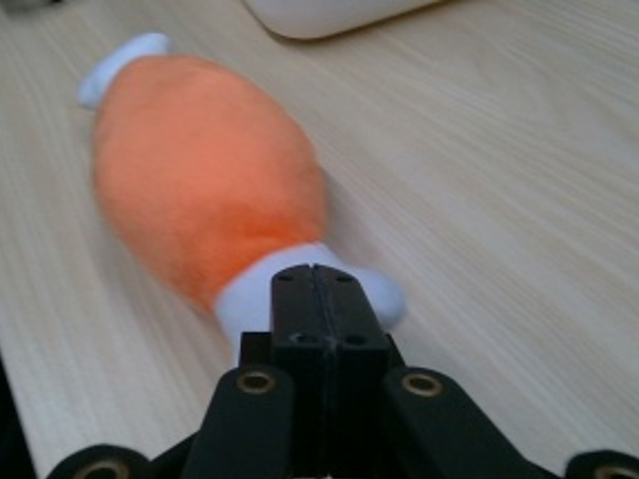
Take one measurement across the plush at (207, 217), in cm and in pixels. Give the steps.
Actual span ≈ 6.5 cm
Edge pixels: (142, 261), (313, 148)
Span in the image = √((313 - 142)² + (261 - 148)²) = 205 px
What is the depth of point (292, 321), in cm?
8.1
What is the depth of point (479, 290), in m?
0.163
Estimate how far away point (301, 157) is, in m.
0.150
